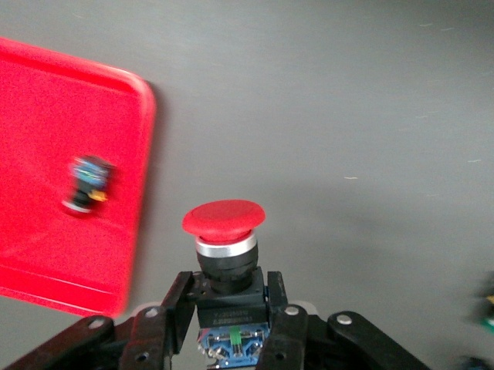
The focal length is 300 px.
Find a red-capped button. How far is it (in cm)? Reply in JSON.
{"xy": [220, 221], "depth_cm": 13.4}
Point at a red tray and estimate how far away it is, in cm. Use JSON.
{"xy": [69, 107], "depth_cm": 36.2}
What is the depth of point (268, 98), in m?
0.34
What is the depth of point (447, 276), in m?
0.39
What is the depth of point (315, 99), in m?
0.34
